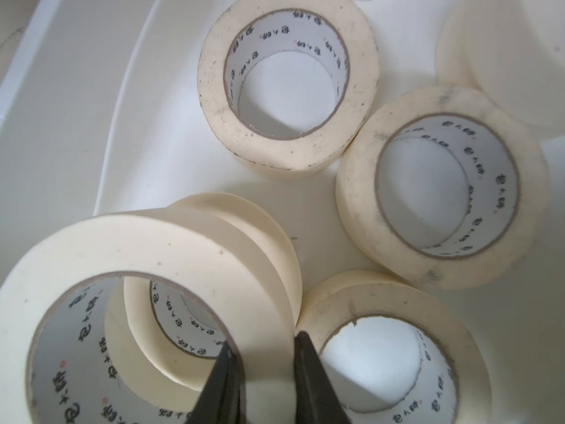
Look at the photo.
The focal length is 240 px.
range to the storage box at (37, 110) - 112 mm
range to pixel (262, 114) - 187 mm
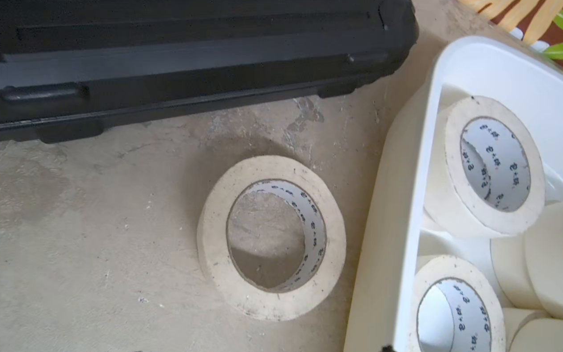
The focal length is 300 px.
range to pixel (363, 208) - 298 mm
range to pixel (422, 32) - 401 mm
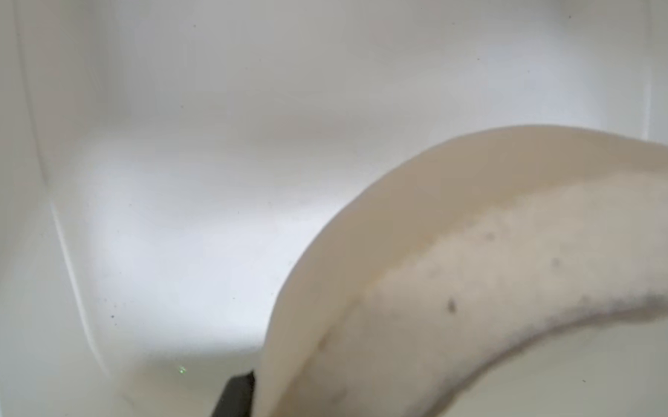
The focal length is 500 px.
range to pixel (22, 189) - 193 mm
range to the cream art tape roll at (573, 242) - 64 mm
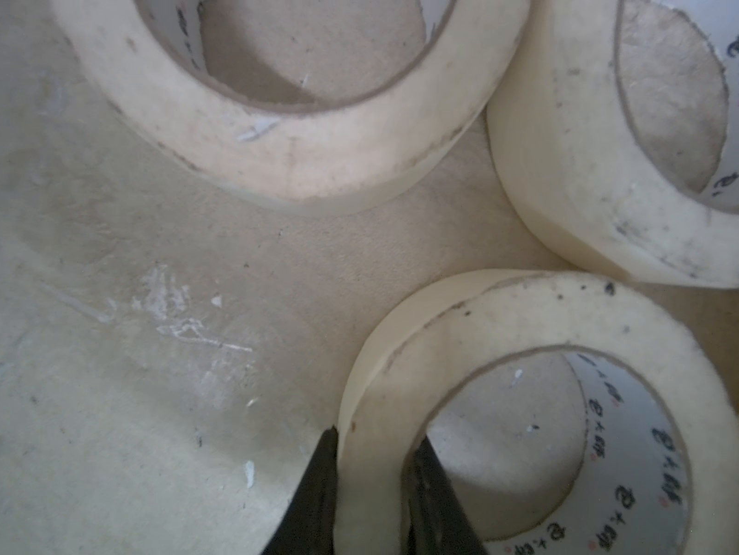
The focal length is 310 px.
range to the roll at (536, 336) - 77 mm
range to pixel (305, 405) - 113 mm
